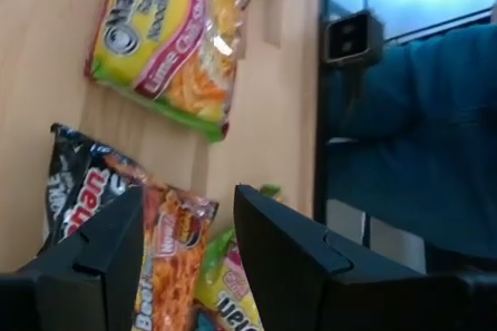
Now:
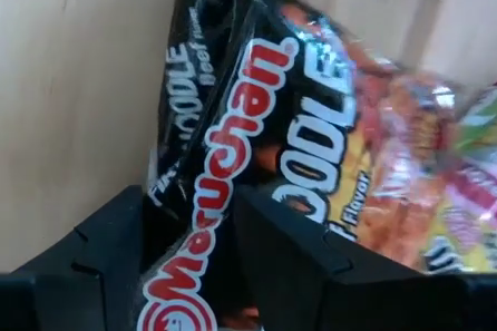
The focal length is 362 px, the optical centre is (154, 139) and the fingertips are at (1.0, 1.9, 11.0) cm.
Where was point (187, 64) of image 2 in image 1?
[60, 184]
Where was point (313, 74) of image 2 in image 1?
[114, 188]
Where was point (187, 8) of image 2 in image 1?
[59, 156]
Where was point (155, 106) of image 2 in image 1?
[41, 209]
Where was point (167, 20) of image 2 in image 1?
[47, 164]
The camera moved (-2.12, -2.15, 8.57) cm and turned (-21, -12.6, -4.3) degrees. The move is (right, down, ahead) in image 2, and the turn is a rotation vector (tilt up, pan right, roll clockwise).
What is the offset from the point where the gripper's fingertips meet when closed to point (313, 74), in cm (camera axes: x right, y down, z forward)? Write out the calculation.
In image 1: (114, 188)
Lens distortion: small
Without the rotation = (114, 188) rotated by (21, 12.6, 4.3) degrees = (196, 53)
Parallax in x = 196 - 313 = -117 px
Pixels from centre = 196 - 154 = 42 px
Depth = (focal length * move right - pixels from centre * move ahead) / parallax = (362 * (-2.12) - 42 * 8.57) / (-117) = (-767.44 - 359.94) / (-117) = -1127.38 / (-117) = 9.6 cm
Right of the camera = (x - centre x) * depth / focal length = (313 - 154) * 9.6 / 362 = 4.2 cm
Down from the camera = (y - centre y) * depth / focal length = (74 - 139) * 9.6 / 362 = -1.7 cm
Offset = (right, down, depth) - fingertips = (4.2, -1.7, 9.6) - (1.0, 1.9, 11.0) = (3.2, -3.6, -1.4) cm
If I closed now, would that point be between the fingertips? no
